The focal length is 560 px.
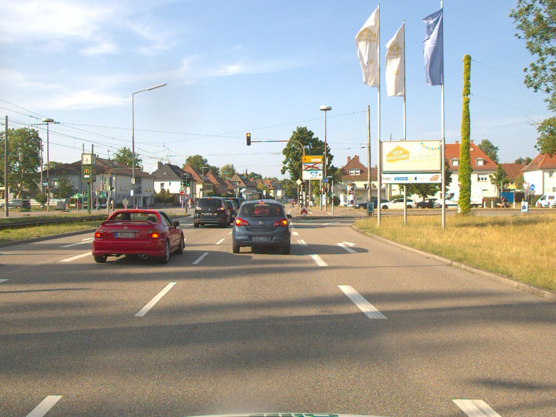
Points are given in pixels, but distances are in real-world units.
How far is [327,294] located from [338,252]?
7798 millimetres

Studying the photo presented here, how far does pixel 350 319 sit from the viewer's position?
7.42 m

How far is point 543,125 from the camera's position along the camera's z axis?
18863 millimetres

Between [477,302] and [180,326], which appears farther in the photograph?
[477,302]

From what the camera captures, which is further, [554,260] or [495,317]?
[554,260]

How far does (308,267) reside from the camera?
42.7ft

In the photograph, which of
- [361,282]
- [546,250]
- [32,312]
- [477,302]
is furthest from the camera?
[546,250]

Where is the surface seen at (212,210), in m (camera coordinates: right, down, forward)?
(-3.53, 0.07, 30.09)

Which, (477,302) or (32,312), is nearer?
(32,312)

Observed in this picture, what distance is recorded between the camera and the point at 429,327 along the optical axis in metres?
6.95

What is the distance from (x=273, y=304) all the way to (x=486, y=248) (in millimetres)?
11286

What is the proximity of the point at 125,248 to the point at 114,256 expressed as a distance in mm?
726

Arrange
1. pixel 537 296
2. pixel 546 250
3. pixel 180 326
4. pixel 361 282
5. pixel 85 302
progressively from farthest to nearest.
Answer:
pixel 546 250 > pixel 361 282 > pixel 537 296 > pixel 85 302 > pixel 180 326

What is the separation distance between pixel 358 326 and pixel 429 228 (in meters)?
22.6

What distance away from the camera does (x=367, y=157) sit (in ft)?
173

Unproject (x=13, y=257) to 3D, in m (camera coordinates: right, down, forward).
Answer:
(-6.74, 1.19, 14.13)

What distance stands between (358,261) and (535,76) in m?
8.83

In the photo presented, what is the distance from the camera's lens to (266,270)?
12.2 m

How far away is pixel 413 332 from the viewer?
663cm

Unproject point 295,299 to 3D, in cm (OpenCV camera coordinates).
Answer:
(27, 136, 886)

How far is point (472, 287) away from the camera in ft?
34.1

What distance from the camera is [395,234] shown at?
23494 millimetres

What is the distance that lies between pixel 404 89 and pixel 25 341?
94.6 feet
